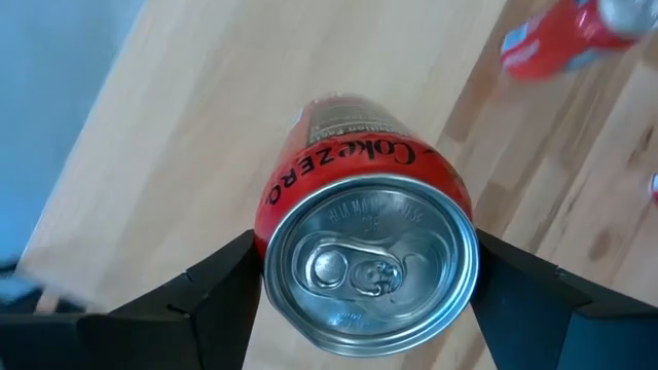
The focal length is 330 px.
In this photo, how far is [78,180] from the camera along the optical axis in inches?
7.92

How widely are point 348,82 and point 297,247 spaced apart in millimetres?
148

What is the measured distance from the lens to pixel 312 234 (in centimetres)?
8.0

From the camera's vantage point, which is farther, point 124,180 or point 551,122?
point 551,122

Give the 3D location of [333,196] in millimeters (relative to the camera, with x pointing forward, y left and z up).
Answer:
(77, -1, -2)

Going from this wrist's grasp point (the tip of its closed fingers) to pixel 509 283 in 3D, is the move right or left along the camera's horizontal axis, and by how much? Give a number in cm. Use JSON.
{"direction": "right", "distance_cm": 3.2}

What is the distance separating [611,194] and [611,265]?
0.267 ft

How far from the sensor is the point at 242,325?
0.087 m

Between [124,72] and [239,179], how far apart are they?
93 millimetres

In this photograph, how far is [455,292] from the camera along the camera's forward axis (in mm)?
84

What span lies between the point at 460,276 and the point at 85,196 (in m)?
0.219

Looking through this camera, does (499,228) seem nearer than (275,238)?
No

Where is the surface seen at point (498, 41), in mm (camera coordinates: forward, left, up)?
(355, -179, 158)

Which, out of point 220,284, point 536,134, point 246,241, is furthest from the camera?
point 536,134

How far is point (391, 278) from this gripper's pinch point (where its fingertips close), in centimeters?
2.7

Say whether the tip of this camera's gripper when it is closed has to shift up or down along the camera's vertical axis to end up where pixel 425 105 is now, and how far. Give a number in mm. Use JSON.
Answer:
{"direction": "up", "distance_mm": 71}

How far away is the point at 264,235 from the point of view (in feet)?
0.274

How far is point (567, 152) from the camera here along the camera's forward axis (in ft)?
1.200

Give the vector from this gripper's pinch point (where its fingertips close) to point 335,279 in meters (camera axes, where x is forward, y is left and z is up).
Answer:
(-0.027, 0.009, -0.003)

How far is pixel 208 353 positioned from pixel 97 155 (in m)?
0.185

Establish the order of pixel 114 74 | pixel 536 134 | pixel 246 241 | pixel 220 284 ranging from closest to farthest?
pixel 220 284, pixel 246 241, pixel 114 74, pixel 536 134

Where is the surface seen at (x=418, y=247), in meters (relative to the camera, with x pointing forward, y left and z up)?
(0.081, -0.021, -0.014)

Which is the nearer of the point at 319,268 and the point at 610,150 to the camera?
the point at 319,268

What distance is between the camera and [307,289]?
8.4cm

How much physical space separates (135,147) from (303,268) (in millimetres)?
170

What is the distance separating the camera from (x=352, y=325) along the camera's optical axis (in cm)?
8.7

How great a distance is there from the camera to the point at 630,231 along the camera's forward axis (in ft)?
1.230
